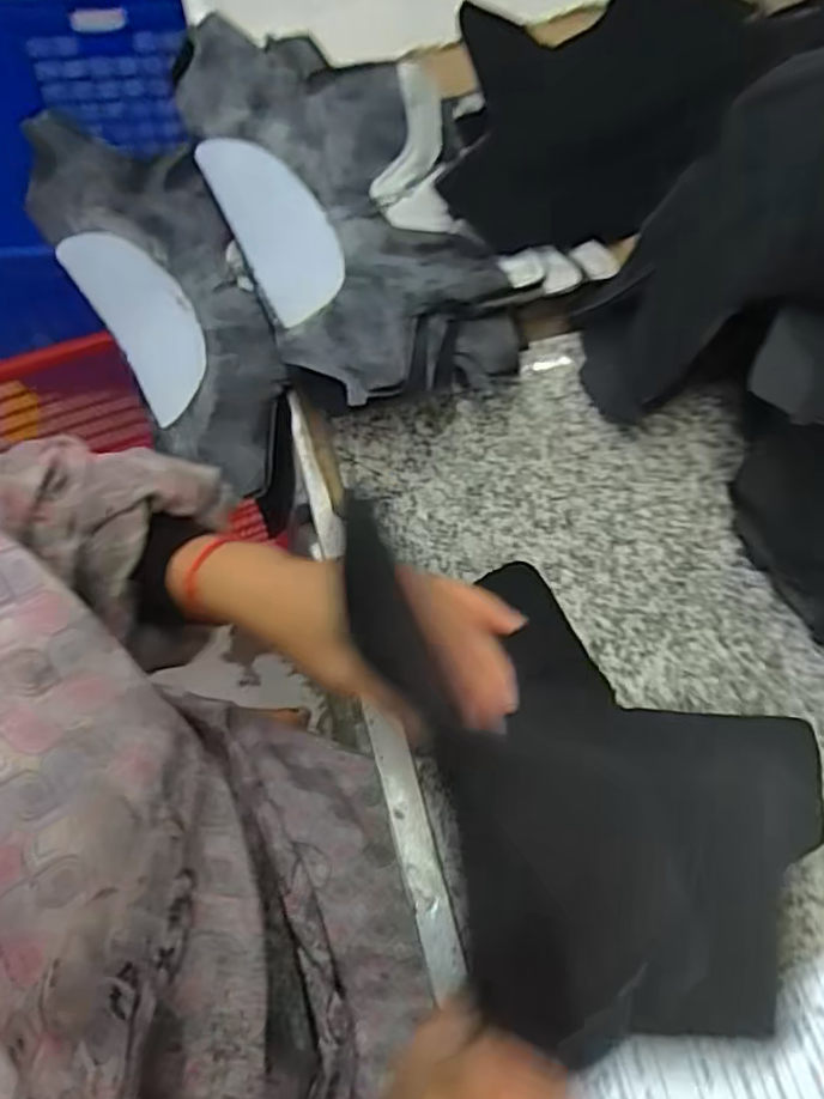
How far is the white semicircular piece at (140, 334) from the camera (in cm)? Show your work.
Opposite edges: (72, 235), (182, 415)
True size ≈ 16.5 cm
Apparent size = √((182 − 72)² + (415 − 235)²) = 211 px
Focal length ≈ 750 px
Distance from the camera = focal length × true size / apparent size = 750 × 16.5 / 211 = 58.6 cm
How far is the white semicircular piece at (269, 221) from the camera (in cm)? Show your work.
Opposite edges: (218, 138), (308, 321)
True size ≈ 15.3 cm
Apparent size = √((308 − 218)² + (321 − 138)²) = 204 px
Distance from the camera = focal length × true size / apparent size = 750 × 15.3 / 204 = 56.2 cm
